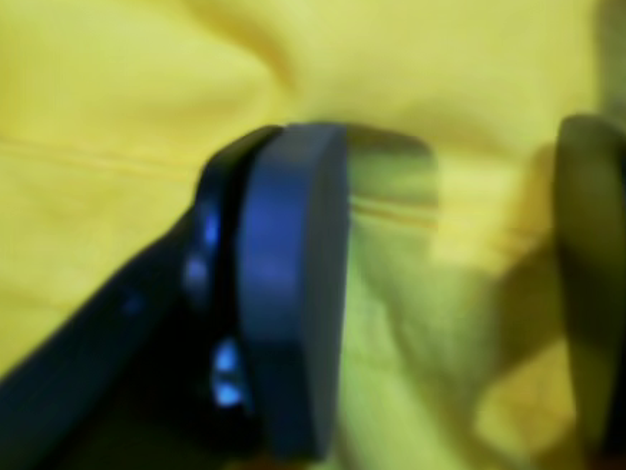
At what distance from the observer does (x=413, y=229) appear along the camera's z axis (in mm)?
129

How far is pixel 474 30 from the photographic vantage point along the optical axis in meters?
0.131

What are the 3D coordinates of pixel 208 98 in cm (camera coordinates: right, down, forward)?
(-1.7, -2.4, 14.1)

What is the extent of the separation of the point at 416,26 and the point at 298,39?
0.068 ft

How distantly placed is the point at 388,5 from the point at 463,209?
0.039m

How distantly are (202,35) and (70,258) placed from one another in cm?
4.5

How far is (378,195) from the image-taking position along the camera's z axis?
13.1 centimetres

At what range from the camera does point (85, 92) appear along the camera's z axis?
140 mm

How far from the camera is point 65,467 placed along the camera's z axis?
0.225ft

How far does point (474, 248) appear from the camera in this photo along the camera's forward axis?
0.126 m

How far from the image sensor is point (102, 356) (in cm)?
7.9

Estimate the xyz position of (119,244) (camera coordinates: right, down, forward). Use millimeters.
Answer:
(-29, 1, 127)

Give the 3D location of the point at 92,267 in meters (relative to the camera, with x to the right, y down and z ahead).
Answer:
(-0.033, 0.005, 0.127)

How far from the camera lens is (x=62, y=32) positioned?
0.477ft

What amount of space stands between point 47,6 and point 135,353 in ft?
0.299

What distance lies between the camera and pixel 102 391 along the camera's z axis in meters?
0.074
